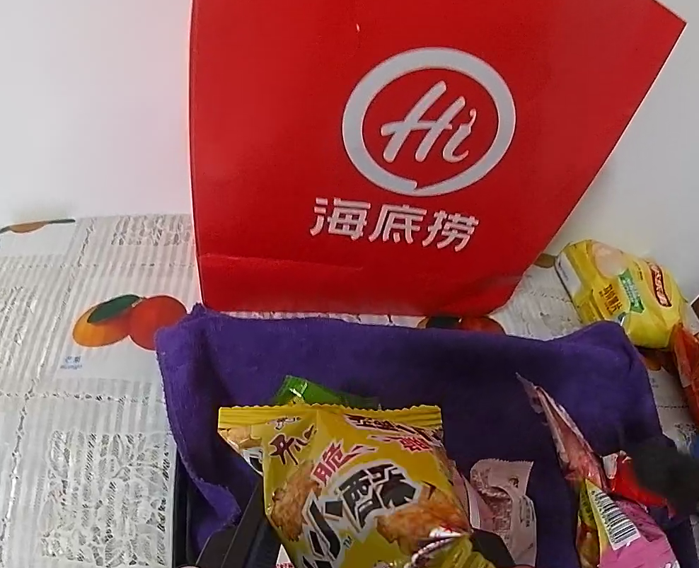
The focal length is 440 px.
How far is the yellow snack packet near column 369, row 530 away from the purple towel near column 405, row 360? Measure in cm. about 19.4 centimeters
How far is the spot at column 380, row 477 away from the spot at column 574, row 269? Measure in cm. about 37.4 centimeters
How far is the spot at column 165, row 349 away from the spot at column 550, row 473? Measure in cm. about 25.1 centimeters
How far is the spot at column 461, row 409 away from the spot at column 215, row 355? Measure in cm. about 15.7 centimeters
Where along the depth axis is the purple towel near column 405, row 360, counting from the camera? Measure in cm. about 26.3 centimeters
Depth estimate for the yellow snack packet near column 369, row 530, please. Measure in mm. about 71 millimeters
